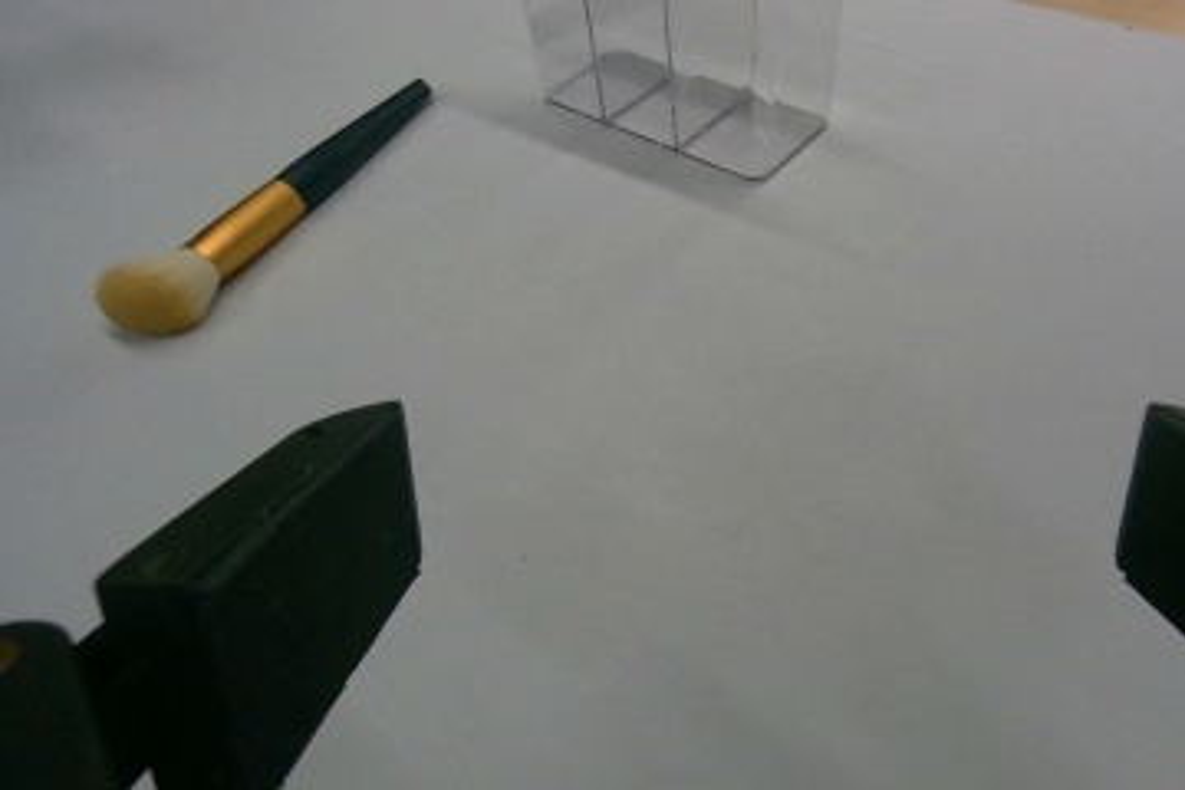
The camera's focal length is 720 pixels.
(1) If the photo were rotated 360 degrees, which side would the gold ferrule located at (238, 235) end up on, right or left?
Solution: left
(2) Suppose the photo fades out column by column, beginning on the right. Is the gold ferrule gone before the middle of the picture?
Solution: no
